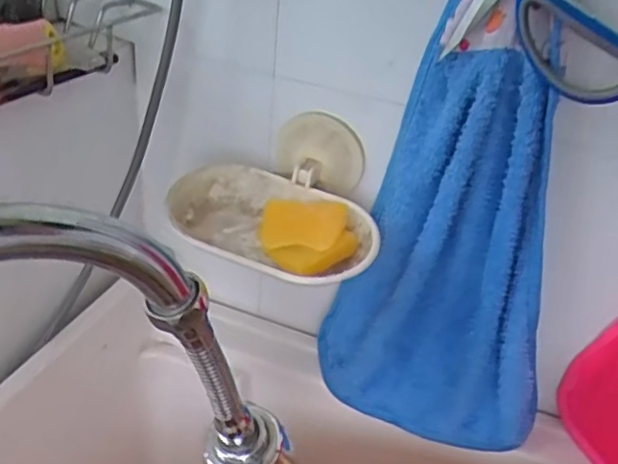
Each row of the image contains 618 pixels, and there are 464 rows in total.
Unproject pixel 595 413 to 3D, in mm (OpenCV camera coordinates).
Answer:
(215, 137, 479)

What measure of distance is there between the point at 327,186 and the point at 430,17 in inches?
6.69

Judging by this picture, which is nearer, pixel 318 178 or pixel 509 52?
pixel 509 52

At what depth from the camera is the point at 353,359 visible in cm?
50.6

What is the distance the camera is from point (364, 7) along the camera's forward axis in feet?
1.138

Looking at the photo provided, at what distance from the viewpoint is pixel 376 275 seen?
1.636 feet

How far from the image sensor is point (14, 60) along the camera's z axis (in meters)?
0.379

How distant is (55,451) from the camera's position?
58.5 centimetres

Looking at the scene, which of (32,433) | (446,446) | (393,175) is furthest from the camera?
(32,433)

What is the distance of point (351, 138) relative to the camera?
1.506ft

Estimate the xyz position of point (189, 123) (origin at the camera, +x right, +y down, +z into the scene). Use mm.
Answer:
(-97, -89, 520)

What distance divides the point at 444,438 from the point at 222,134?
300mm

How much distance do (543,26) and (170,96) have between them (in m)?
0.280

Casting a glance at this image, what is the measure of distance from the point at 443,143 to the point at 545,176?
6.7 cm

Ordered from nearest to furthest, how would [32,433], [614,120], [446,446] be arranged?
[614,120] → [446,446] → [32,433]

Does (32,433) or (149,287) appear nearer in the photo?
(149,287)

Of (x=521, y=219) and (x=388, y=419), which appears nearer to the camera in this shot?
(x=521, y=219)

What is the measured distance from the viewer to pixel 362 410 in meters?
0.514

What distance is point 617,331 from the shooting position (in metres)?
0.456

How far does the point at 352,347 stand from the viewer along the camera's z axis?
52.0 cm

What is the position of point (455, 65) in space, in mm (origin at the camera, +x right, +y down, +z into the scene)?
(92, -105, 402)

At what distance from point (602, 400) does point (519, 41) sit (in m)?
0.274

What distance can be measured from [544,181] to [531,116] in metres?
0.046
